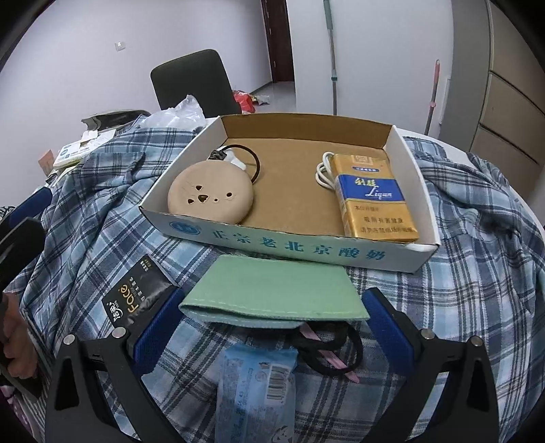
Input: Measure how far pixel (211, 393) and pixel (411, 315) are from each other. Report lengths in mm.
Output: about 145 mm
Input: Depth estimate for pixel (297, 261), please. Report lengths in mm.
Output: about 152 mm
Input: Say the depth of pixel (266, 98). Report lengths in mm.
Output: about 2628 mm
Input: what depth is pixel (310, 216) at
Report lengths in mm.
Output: about 181 mm
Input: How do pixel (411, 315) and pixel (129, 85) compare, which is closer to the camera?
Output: pixel (411, 315)
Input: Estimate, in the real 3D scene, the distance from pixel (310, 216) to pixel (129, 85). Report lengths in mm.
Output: about 1851 mm
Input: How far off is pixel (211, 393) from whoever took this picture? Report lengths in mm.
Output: about 96 mm
